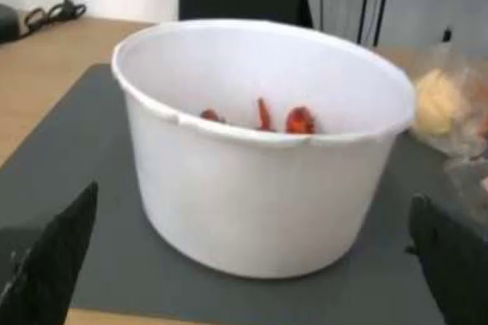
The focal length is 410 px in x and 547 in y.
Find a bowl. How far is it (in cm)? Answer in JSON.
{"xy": [252, 202], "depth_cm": 24.2}
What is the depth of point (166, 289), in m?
0.274
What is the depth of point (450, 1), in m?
2.920
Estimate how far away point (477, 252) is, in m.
0.094
